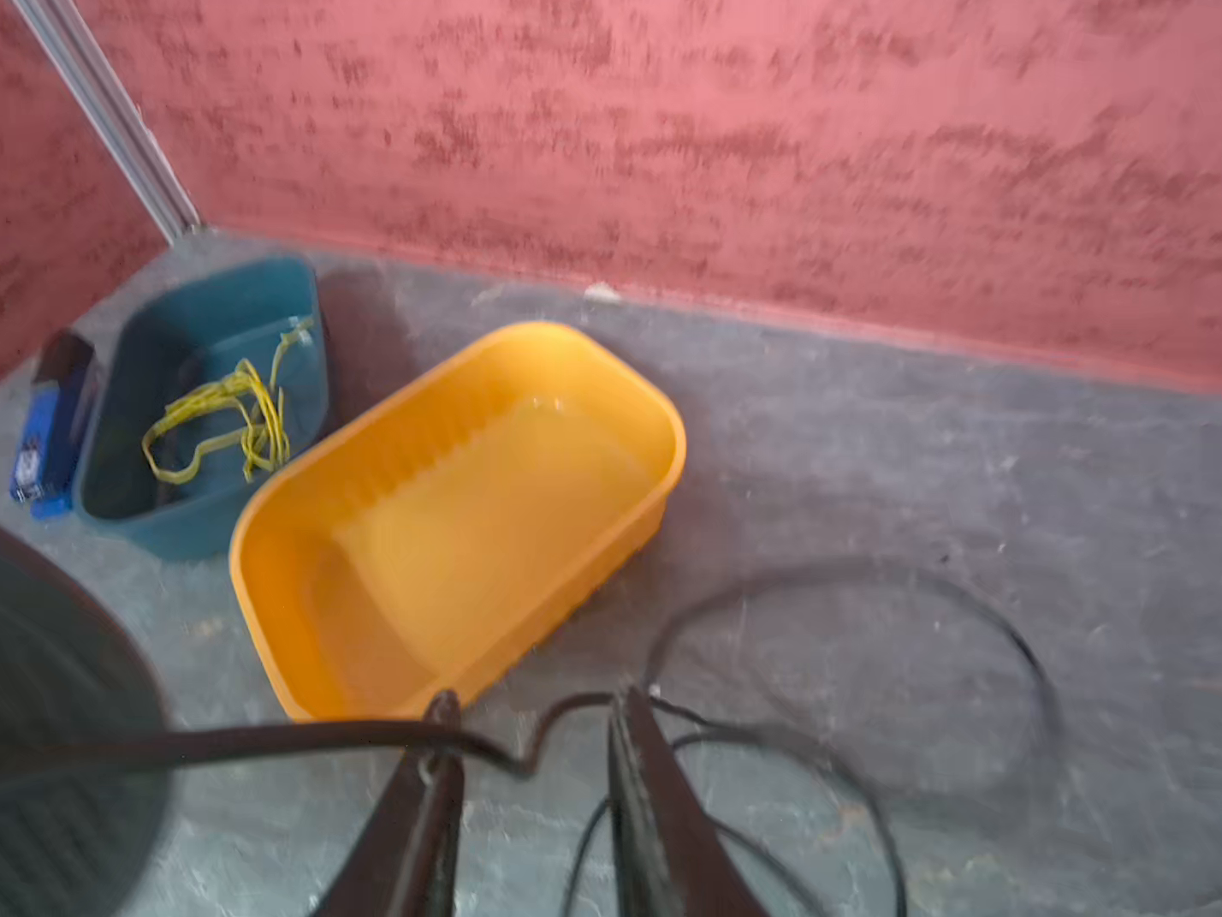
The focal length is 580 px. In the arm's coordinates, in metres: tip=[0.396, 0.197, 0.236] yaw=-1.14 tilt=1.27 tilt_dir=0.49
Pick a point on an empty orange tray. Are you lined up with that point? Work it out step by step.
Empty orange tray: at (470, 518)
Where the gripper would land if lowered vertically: (607, 910)
Gap right in the image ≈ -0.070 m
Gap up in the image ≈ 0.186 m
Image right, in the arm's axes = (cos(yaw), sin(yaw)) = (cos(-1.14), sin(-1.14)) = (0.418, -0.909)
Image up, in the arm's axes = (-sin(yaw), cos(yaw)) = (0.909, 0.418)
Move = gap right × image right + gap up × image up = -0.070 × (0.418, -0.909) + 0.186 × (0.909, 0.418) = (0.140, 0.141) m
Target = tip + move = (0.396, 0.197) + (0.140, 0.141) = (0.536, 0.338) m
Length of the move = √(0.140² + 0.141²) = 0.199 m
Lined up (within 0.02 m)? 0.199 ≥ 0.02, so no
